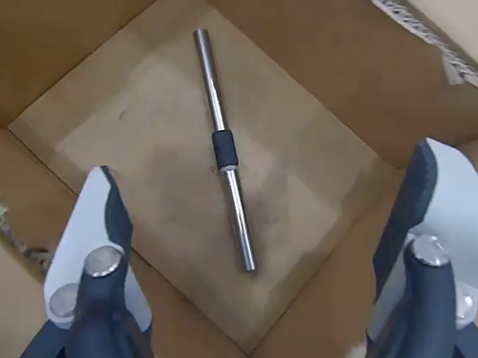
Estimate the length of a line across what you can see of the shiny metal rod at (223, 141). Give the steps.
Physical size ≈ 21.9 cm
Edge pixels: (203, 29), (246, 271)
Size in the image = √((246 − 203)² + (271 − 29)²) = 246 px
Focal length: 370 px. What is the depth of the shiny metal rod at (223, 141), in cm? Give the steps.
Depth = focal length × physical size / size in the image = 370 × 21.9 / 246 = 32.9 cm
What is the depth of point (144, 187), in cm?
31.2
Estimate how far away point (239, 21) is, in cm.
34.9
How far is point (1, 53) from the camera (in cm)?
24.9
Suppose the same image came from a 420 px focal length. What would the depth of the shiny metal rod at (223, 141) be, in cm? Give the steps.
Depth = focal length × physical size / size in the image = 420 × 21.9 / 246 = 37.4 cm
